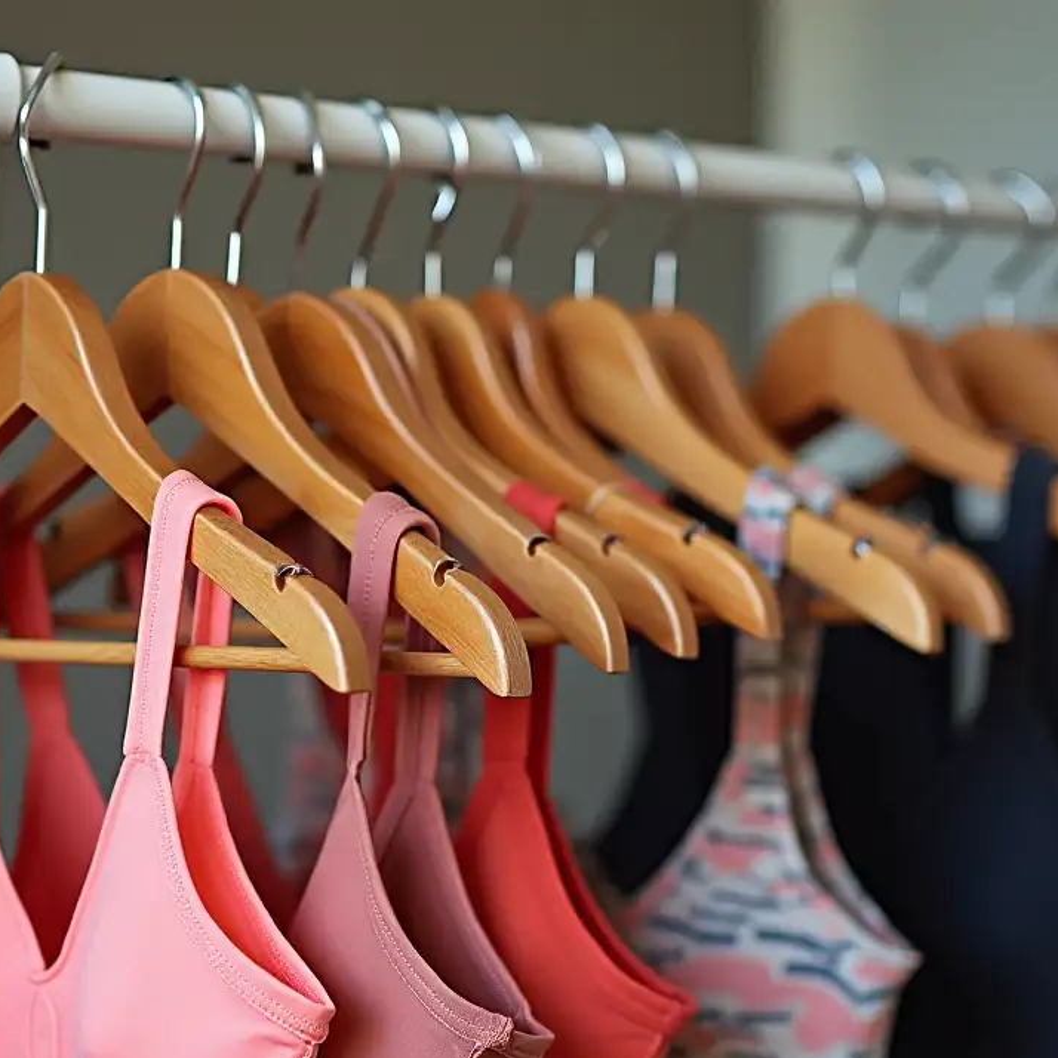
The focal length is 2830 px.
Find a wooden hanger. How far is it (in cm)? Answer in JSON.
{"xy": [263, 431], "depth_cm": 132.3}
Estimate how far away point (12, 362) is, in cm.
132.6
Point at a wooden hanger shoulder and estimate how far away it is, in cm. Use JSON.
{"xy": [430, 471], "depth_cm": 136.1}
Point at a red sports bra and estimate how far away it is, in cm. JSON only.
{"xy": [578, 1017], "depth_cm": 136.0}
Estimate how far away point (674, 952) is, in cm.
149.7
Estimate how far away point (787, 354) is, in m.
1.71
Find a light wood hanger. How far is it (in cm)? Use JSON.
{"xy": [95, 424], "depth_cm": 129.2}
